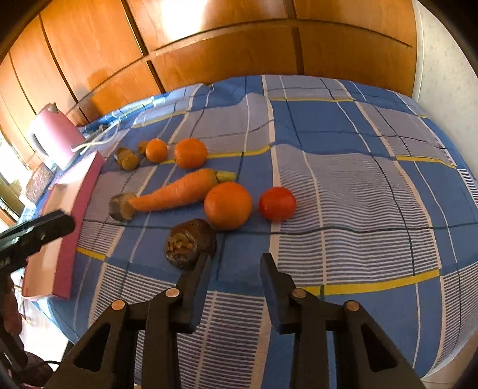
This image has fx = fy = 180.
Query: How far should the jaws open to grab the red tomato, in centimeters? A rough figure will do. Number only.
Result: 3
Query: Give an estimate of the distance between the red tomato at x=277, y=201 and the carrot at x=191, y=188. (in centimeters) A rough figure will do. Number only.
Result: 8
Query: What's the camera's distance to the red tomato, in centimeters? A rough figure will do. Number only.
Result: 14
